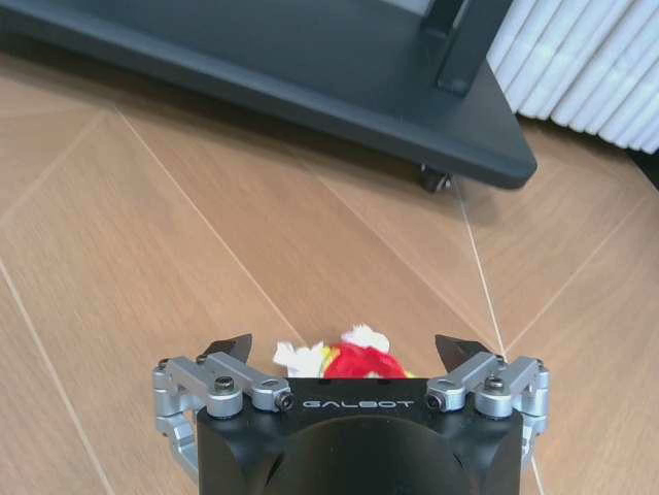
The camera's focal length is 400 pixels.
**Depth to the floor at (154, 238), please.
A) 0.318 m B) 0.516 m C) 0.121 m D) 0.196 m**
A

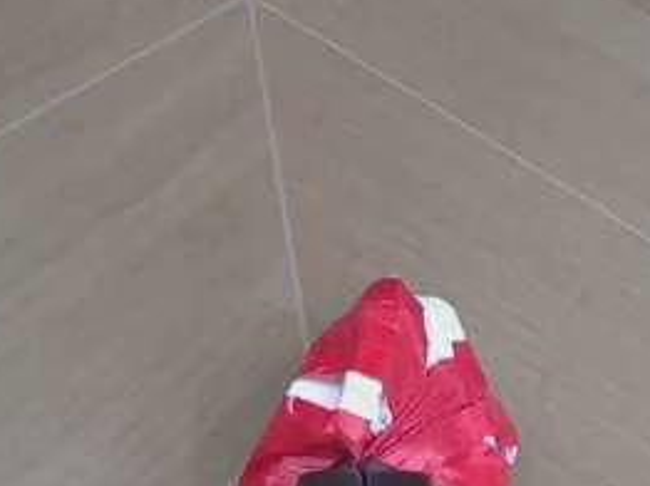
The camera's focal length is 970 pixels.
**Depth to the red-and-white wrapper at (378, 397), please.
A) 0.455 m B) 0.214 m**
B

